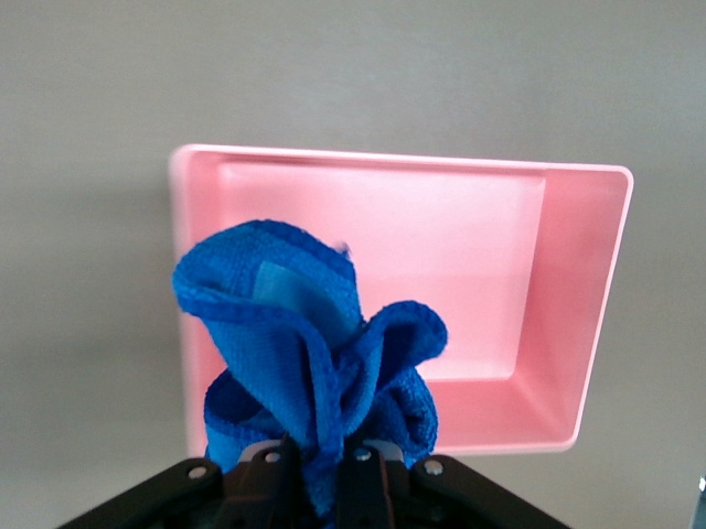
Camera-to-pixel column 565, row 278 range?
378 mm

closer one? pixel column 43, row 166 / pixel column 500, row 385
pixel column 43, row 166

Which has more distance from the camera: pixel column 594, row 443 or pixel column 250, row 293?
pixel column 594, row 443

Okay, pixel column 18, row 441 versus pixel column 547, row 476: which one's closer to the camera?
pixel column 18, row 441

Could you tell me how far apart pixel column 565, row 278 and pixel column 500, row 385 really are?
138 mm

I need the actual distance from pixel column 250, row 293 to pixel column 547, row 476, not the on-screen one.
526 mm

Pixel column 43, row 166 and pixel column 18, row 441: distance?
271 mm

